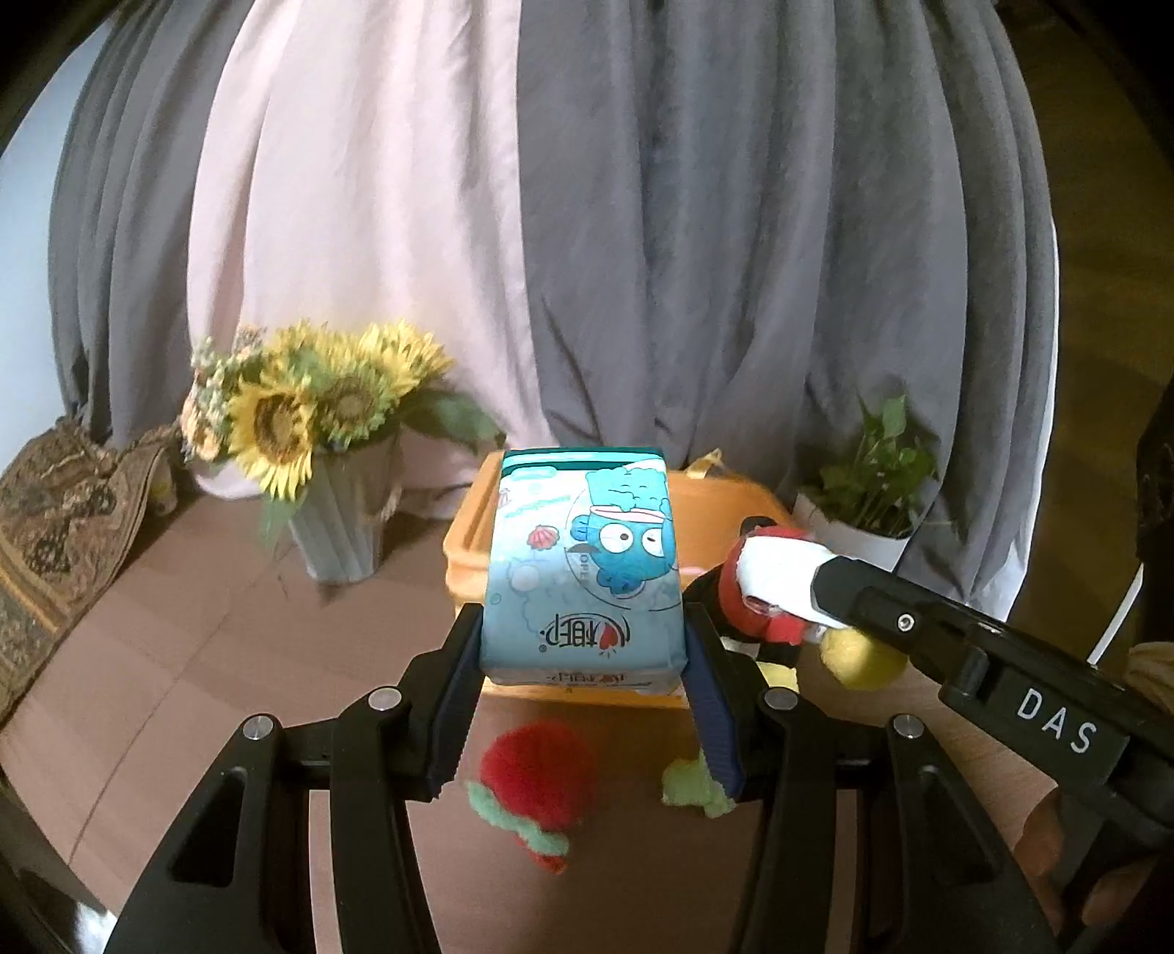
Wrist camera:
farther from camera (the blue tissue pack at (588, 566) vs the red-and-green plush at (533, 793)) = red-and-green plush
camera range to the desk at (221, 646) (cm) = 31.4
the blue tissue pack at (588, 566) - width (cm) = 4.8
